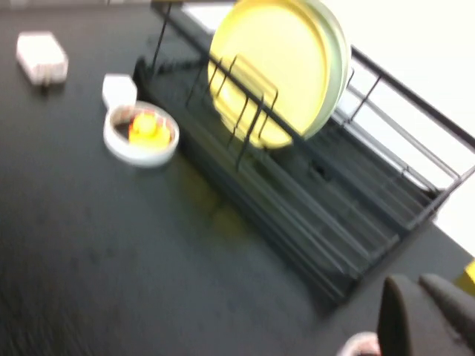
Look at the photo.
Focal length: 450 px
A straight line from the tape roll at (144, 157) to the yellow plate at (271, 41) would be 23.3 cm long.
The tape roll at (144, 157) has a width of 9.0 cm.
The distance from the camera to the tape roll at (144, 157) is 53.9 cm.
